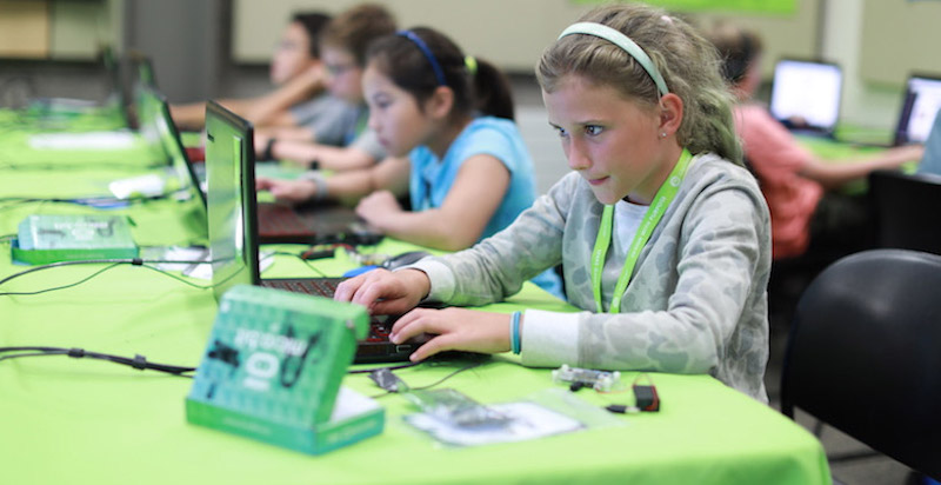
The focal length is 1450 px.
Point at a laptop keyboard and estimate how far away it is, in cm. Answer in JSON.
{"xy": [327, 292], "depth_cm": 161.4}
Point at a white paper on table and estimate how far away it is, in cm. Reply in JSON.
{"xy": [507, 432], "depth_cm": 122.7}
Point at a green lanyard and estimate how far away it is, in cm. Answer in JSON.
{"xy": [639, 236], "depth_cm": 154.4}
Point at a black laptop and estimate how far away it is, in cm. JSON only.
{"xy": [244, 228], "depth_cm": 140.9}
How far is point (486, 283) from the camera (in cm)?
164.3
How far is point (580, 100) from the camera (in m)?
1.489
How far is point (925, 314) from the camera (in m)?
1.528
